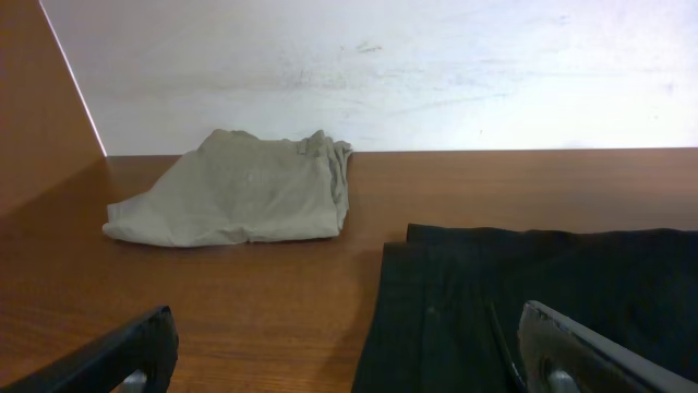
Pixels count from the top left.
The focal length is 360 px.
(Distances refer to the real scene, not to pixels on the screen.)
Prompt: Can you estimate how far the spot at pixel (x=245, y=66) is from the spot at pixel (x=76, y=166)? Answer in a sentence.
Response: Taking depth into account, the spot at pixel (x=76, y=166) and the spot at pixel (x=245, y=66) are 0.368 metres apart.

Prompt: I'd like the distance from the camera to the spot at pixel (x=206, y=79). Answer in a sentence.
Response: The spot at pixel (x=206, y=79) sits 0.600 metres from the camera.

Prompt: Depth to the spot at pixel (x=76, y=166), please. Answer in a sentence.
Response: The depth of the spot at pixel (x=76, y=166) is 0.639 metres.

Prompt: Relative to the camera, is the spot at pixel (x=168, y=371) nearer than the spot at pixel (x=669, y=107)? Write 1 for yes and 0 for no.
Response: 1

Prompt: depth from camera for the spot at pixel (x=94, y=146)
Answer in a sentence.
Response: In camera coordinates, the spot at pixel (x=94, y=146) has a depth of 0.673 metres.

